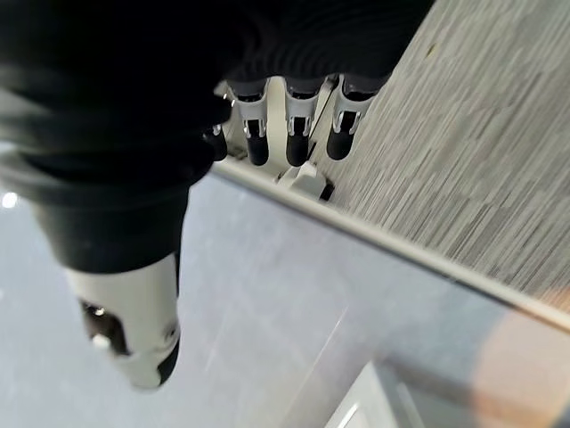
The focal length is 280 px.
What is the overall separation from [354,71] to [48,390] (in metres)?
0.589

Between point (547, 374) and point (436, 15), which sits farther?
point (436, 15)

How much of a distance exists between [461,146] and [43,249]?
127.1 cm

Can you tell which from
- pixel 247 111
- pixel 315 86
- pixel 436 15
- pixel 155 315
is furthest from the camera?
pixel 436 15

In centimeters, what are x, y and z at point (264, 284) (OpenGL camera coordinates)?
(-0.9, -7.1, -34.8)

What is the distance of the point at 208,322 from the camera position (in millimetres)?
369

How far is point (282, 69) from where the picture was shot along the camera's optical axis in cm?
7.3

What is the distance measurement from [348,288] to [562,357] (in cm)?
27.9

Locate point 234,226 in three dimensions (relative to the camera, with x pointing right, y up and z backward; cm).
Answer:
(-4.4, 0.1, -33.2)

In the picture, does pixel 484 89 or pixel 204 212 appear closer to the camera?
pixel 204 212

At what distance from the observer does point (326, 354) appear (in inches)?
14.43

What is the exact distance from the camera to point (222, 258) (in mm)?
344

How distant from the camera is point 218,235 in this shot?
336 millimetres

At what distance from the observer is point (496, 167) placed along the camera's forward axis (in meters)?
1.051

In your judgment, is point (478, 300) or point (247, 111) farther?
point (478, 300)

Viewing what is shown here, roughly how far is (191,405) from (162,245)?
17.40 inches

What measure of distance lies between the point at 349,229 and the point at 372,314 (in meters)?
0.110

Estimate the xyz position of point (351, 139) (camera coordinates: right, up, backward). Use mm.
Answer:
(47, 52, -166)

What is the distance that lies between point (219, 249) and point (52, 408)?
0.397 m

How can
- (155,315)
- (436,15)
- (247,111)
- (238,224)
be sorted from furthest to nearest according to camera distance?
(436,15) > (238,224) > (247,111) > (155,315)

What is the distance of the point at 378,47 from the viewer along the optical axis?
6.8 cm

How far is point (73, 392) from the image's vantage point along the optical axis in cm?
42.5

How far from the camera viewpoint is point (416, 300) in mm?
336
